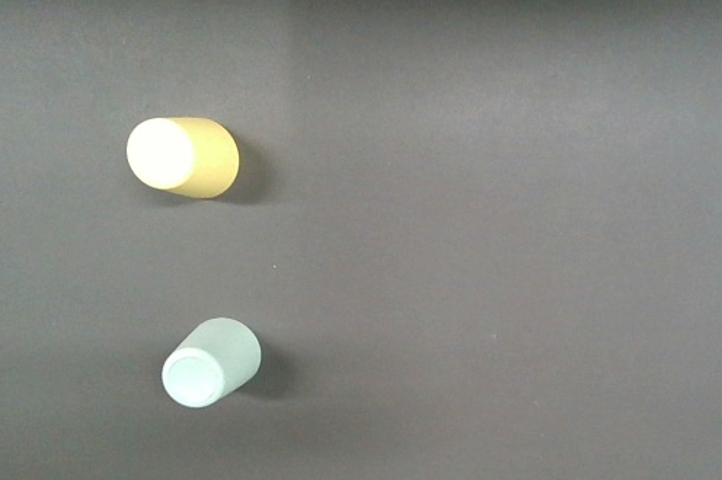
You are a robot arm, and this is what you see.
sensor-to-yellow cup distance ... 18.1 inches
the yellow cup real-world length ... 3.9 inches
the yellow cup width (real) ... 2.5 inches
